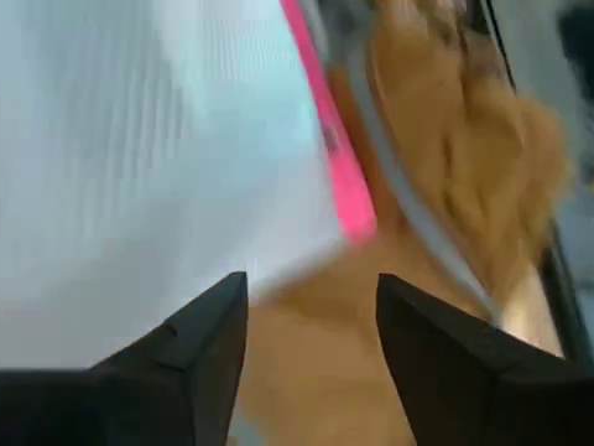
How far back from the lens is point 475,362?
a) 11.8 cm b) 3.4 cm c) 6.4 cm d) 1.9 cm
=> c
What's the z-distance of point 465,380 from the camera?
a) 6.6 cm b) 11.7 cm c) 3.8 cm d) 20.5 cm
=> a
What's the camera's distance to point 207,419?
a) 12.2 cm b) 22.8 cm c) 6.6 cm
=> c
How far from point 206,394 is point 406,377?
a) 15.9 cm b) 4.6 cm c) 29.7 cm d) 8.5 cm
=> b
In terms of depth, which comes first from the camera: point 206,394 or point 406,377?
a) point 406,377 b) point 206,394
=> b
Distance of point 29,74 from the lens?
a) 70.6 cm b) 11.0 cm c) 20.4 cm d) 38.0 cm
=> c
How far back from the lens is point 235,314?
a) 8.3 cm b) 4.7 cm
=> a
Please compute the straight-line distance between point 207,419 and point 465,380.
a) 19.2 cm b) 4.3 cm c) 2.0 cm d) 9.1 cm
=> b
